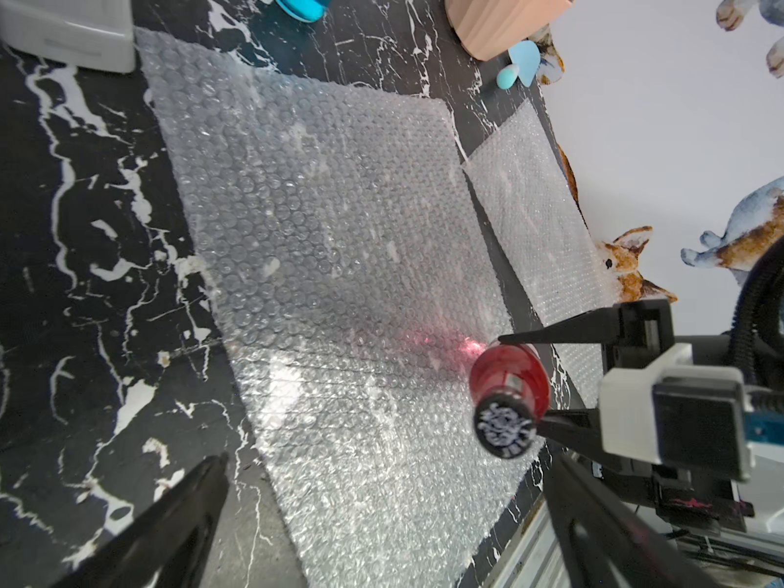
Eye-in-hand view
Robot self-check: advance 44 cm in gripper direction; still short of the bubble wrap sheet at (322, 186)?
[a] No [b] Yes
[a]
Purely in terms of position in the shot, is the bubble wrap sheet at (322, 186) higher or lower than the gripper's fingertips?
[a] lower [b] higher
[b]
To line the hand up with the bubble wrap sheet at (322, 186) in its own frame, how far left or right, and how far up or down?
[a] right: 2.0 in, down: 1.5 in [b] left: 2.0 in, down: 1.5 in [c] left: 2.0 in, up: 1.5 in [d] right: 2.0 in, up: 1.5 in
[c]
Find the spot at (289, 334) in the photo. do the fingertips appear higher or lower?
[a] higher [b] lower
[b]
